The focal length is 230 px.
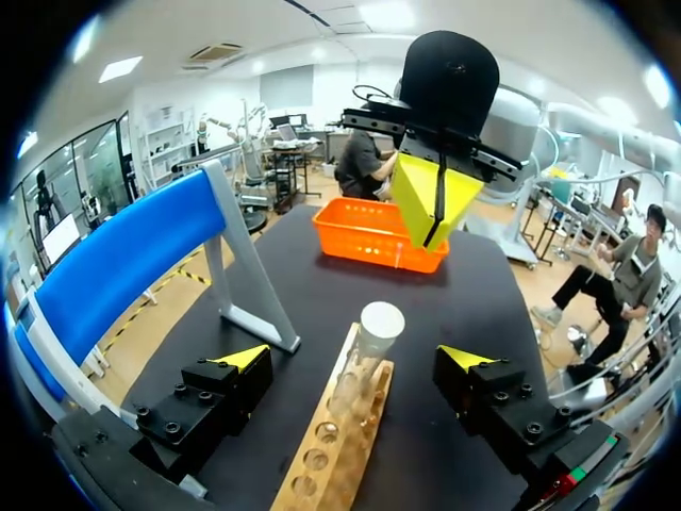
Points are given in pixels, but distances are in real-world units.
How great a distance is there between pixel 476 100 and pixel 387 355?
0.334 m

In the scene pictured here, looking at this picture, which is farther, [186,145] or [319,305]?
[186,145]

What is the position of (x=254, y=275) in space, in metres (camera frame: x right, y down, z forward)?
(-0.112, 0.010, 0.246)

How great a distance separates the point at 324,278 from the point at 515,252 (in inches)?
86.57

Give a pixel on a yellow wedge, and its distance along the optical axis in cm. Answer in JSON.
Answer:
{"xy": [431, 198], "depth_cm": 9.5}

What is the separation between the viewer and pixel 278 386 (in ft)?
0.896

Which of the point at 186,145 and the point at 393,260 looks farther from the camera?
the point at 186,145

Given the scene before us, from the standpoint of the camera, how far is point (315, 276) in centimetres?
46.1

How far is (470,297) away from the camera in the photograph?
42.7cm

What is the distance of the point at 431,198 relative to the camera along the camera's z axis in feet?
0.313

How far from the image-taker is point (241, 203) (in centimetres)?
249.2

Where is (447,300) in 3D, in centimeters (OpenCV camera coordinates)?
(19.1, 6.8, 41.8)

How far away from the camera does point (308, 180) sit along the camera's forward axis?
3.442 metres

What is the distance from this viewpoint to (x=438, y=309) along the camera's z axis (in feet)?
1.313

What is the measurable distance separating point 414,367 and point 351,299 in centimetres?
17.0

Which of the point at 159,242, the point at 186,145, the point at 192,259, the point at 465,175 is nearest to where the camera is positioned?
the point at 465,175

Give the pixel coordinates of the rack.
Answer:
(325, 459)

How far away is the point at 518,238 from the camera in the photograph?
2.069 m

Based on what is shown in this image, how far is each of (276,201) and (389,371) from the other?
2543 millimetres

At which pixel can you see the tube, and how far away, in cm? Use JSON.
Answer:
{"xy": [378, 325], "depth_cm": 10.2}
